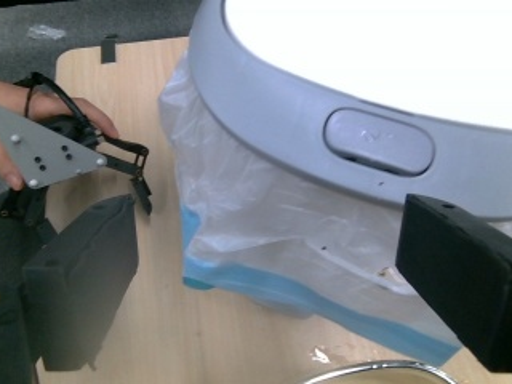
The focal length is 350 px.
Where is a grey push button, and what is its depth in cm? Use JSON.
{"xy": [370, 140], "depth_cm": 13.1}
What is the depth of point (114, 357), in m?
0.32
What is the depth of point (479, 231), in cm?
7.5
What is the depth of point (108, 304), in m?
0.08
